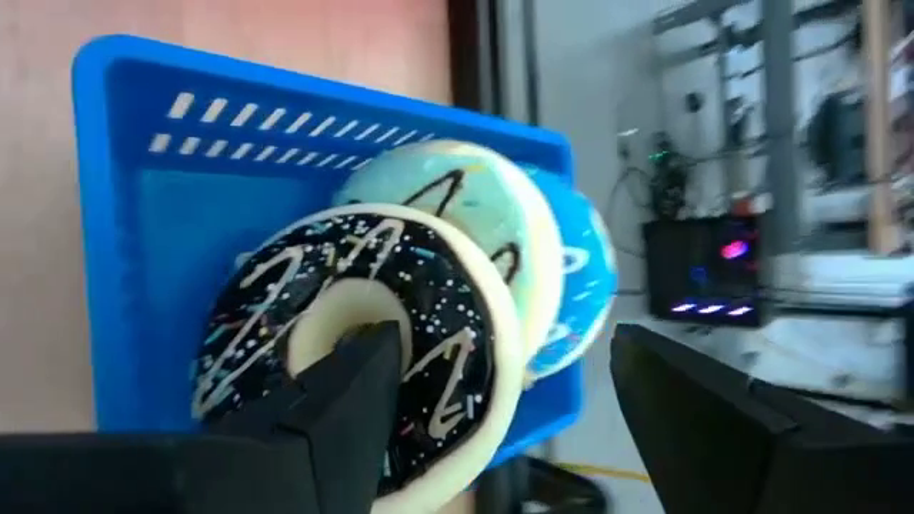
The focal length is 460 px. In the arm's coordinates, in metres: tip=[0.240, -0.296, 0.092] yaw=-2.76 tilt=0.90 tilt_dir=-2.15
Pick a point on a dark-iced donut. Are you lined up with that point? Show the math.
Dark-iced donut: at (427, 321)
Going straight down, the gripper lands at: (503, 339)
Offset right in the image ≈ -0.016 m
Offset up in the image ≈ 0.004 m
Image right, in the arm's axes = (cos(yaw), sin(yaw)) = (cos(-2.76), sin(-2.76)) = (-0.928, -0.372)
Image up, in the arm's axes = (-sin(yaw), cos(yaw)) = (0.372, -0.928)
Move = offset right × image right + offset up × image up = -0.016 × (-0.928, -0.372) + 0.004 × (0.372, -0.928) = (0.016, 0.002) m
Target = tip + move = (0.240, -0.296) + (0.016, 0.002) = (0.256, -0.294) m
Distance to move = √(0.016² + 0.002²) = 0.016 m
Lined up (within 0.02 m)? 0.016 < 0.02, so yes
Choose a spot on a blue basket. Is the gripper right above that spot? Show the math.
Blue basket: at (143, 214)
Going straight down, the gripper lands at: (503, 339)
Offset right in the image ≈ -0.057 m
Offset up in the image ≈ 0.033 m
Image right, in the arm's axes = (cos(yaw), sin(yaw)) = (cos(-2.76), sin(-2.76)) = (-0.928, -0.372)
Image up, in the arm's axes = (-sin(yaw), cos(yaw)) = (0.372, -0.928)
Move = offset right × image right + offset up × image up = -0.057 × (-0.928, -0.372) + 0.033 × (0.372, -0.928) = (0.065, -0.009) m
Target = tip + move = (0.240, -0.296) + (0.065, -0.009) = (0.305, -0.305) m
Distance to move = √(0.065² + (-0.009)²) = 0.066 m
Lined up (within 0.02 m)? 0.066 ≥ 0.02, so no
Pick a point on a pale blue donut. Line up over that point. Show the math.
Pale blue donut: at (509, 214)
Going straight down, the gripper lands at: (503, 339)
Offset right in the image ≈ 0.013 m
Offset up in the image ≈ 0.033 m
Image right, in the arm's axes = (cos(yaw), sin(yaw)) = (cos(-2.76), sin(-2.76)) = (-0.928, -0.372)
Image up, in the arm's axes = (-sin(yaw), cos(yaw)) = (0.372, -0.928)
Move = offset right × image right + offset up × image up = 0.013 × (-0.928, -0.372) + 0.033 × (0.372, -0.928) = (0.000, -0.035) m
Target = tip + move = (0.240, -0.296) + (0.000, -0.035) = (0.240, -0.331) m
Distance to move = √(0.000² + (-0.035)²) = 0.035 m
Lined up before the move (within 0.02 m)? 0.035 ≥ 0.02, so no
